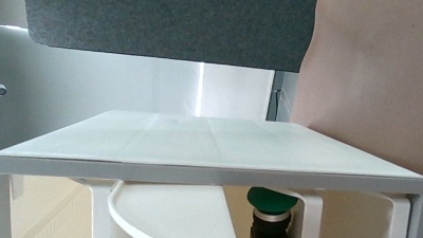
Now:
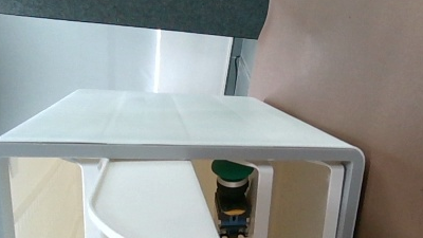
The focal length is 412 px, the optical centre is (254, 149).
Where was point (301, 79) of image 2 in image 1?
[352, 101]
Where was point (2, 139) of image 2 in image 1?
[3, 152]
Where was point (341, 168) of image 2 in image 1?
[406, 203]
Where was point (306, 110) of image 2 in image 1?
[357, 135]
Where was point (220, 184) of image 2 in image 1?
[257, 217]
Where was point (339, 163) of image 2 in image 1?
[404, 196]
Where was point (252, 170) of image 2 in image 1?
[296, 201]
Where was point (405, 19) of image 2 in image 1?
out of view
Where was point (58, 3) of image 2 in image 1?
[107, 37]
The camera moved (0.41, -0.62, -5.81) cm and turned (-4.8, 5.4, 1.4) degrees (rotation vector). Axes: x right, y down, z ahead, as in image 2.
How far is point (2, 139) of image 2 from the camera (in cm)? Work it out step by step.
Match in image 1: (3, 152)
Lens distortion: small
Corrected for the turn = (3, 152) rotated by (4.8, -5.4, -1.4) degrees = (-55, 124)
Shift in x = -55 - 2 = -57 px
Pixels from centre = -55 - 254 = -309 px
Depth = (focal length × move right - pixels from centre × move ahead) / shift = (412 × 0.41 - (-309) × (-5.81)) / (-57) = (168.92 - 1795.29) / (-57) = -1626.37 / (-57) = 28.5 cm
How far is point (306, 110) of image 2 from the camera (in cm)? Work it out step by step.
Match in image 1: (357, 135)
Lens distortion: small
Corrected for the turn = (357, 135) rotated by (4.8, -5.4, -1.4) degrees = (316, 99)
Shift in y = 99 - 110 = -11 px
Pixels from centre = 99 - 149 = -50 px
Depth = (focal length × move down - pixels from centre × move ahead) / shift = (412 × (-0.62) - (-50) × (-5.81)) / (-11) = (-255.44 - 290.5) / (-11) = -545.94 / (-11) = 49.6 cm
